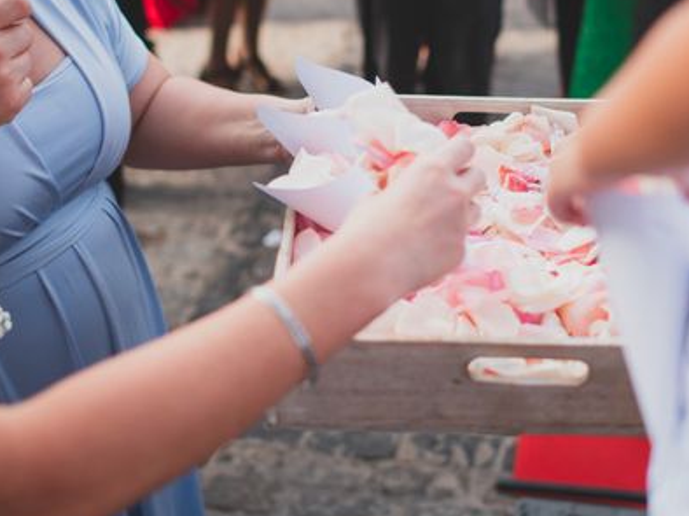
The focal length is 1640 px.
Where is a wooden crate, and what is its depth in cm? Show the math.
Location: (453, 390)
Endpoints: (285, 397), (635, 401)
Size in the image = sqrt((635 - 285)^2 + (401 - 397)^2) = 350 px
Real size: about 28.1 cm
Distance from the camera = focal length * real size / size in the image = 1640 * 28.1 / 350 = 131.7 cm
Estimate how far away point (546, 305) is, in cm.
137.3
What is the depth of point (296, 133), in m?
1.492
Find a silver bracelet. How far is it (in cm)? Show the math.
Location: (291, 327)
Endpoints: (263, 285), (319, 373)
Size in the image = sqrt((319 - 263)^2 + (373 - 285)^2) = 104 px
Real size: about 7.1 cm
Distance from the camera = focal length * real size / size in the image = 1640 * 7.1 / 104 = 112.0 cm
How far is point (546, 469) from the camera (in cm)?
206.9
